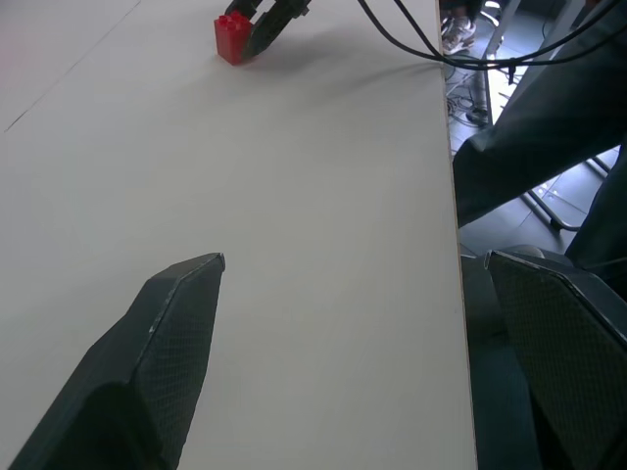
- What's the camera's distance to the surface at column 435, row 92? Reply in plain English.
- 0.417 m from the camera.
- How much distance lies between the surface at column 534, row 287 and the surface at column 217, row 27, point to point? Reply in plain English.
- It's about 0.412 m.
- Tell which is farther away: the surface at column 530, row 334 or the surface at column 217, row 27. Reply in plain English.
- Probably the surface at column 217, row 27.
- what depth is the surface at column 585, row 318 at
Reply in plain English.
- Maybe 0.067 m.
